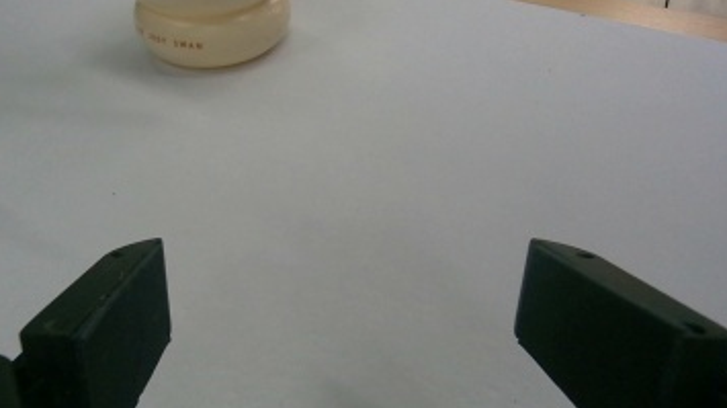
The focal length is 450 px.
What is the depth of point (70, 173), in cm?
22.6
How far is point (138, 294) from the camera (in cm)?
8.3
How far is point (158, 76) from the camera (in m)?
0.28
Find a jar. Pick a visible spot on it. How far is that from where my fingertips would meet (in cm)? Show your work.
Where the fingertips would meet: at (335, 269), depth ≈ 11.2 cm
Jar: at (211, 29), depth ≈ 25.8 cm
Forward = object depth − fingertip depth = 25.8 − 11.2 = 14.6 cm
Right of the fingertips ≈ -6.0 cm
Down from the fingertips ≈ -13.1 cm
Straight-line distance = √(forward² + right² + down²) = √(14.6² + (-6.0)² + (-13.1)²) = 20.5 cm
